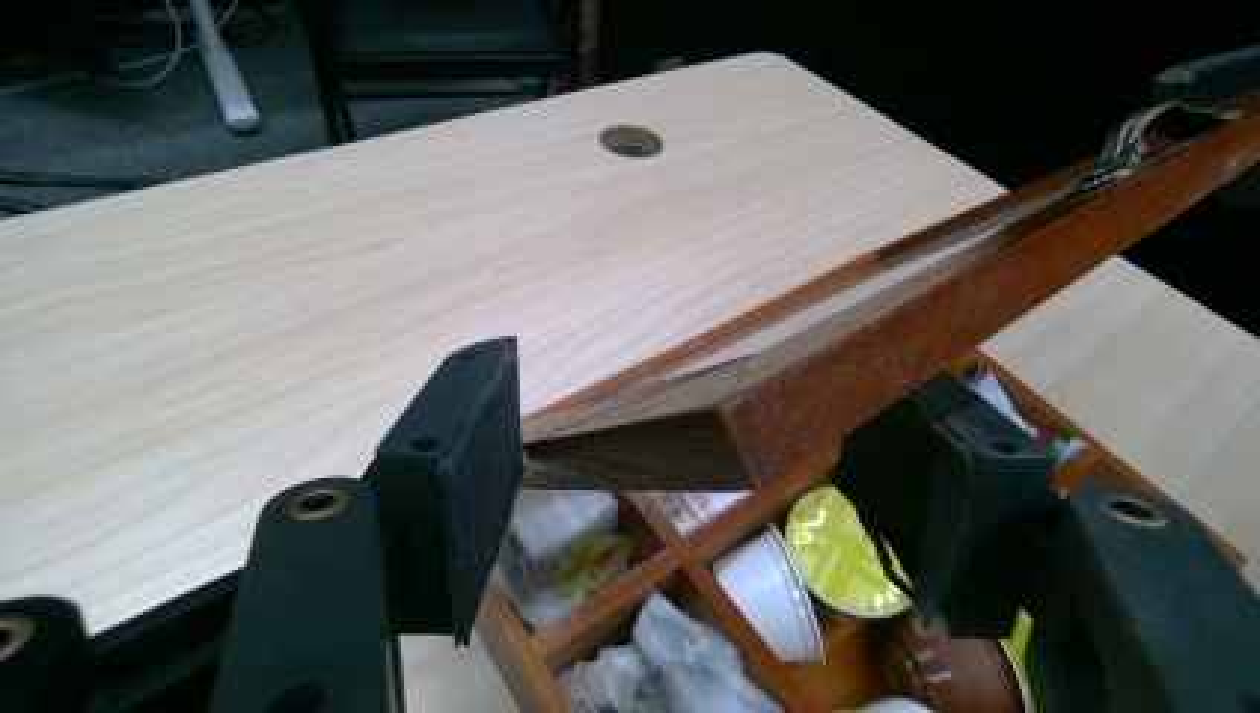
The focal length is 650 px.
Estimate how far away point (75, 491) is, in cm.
26.2
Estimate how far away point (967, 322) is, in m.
0.07
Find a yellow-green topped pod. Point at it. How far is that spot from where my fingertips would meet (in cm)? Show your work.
Where the fingertips would meet: pixel (688, 393), depth ~ 11.2 cm
Yellow-green topped pod: pixel (836, 551), depth ~ 24.4 cm
Ahead = object depth - fingertip depth = 24.4 - 11.2 = 13.2 cm
Right of the fingertips ~ 6.9 cm
Down from the fingertips ~ 6.8 cm
Straight-line distance = sqrt(ahead**2 + right**2 + down**2) = sqrt(13.2**2 + 6.9**2 + 6.8**2) = 16.4 cm
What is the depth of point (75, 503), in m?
0.26
